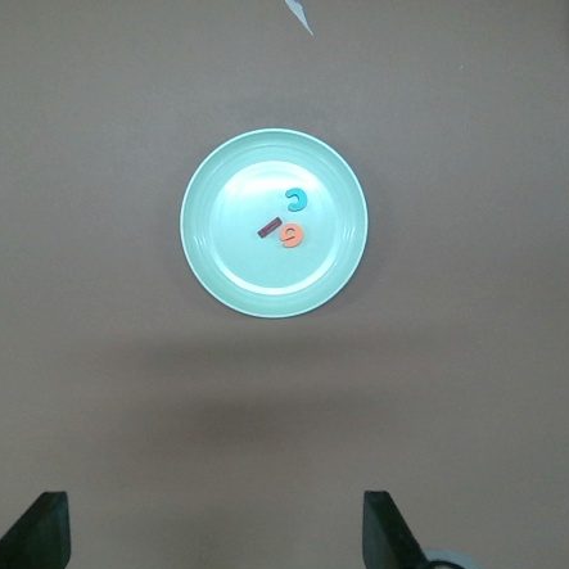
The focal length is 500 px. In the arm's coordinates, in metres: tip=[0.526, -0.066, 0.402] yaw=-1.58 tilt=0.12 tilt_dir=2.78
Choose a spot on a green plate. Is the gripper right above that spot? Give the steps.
Green plate: pixel (258, 276)
Where the gripper would land: (254, 299)
Error right in the image ≈ 0.004 m
Error up in the image ≈ 0.025 m
Image right, in the arm's axes = (cos(yaw), sin(yaw)) = (cos(-1.58), sin(-1.58)) = (-0.009, -1.000)
Image up, in the arm's axes = (-sin(yaw), cos(yaw)) = (1.000, -0.009)
Move = error right × image right + error up × image up = 0.004 × (-0.009, -1.000) + 0.025 × (1.000, -0.009) = (0.025, -0.004) m
New position = tip + move = (0.526, -0.066) + (0.025, -0.004) = (0.551, -0.070) m
Length of the move = √(0.025² + (-0.004)²) = 0.025 m
Lined up (within 0.02 m)? 0.025 ≥ 0.02, so no
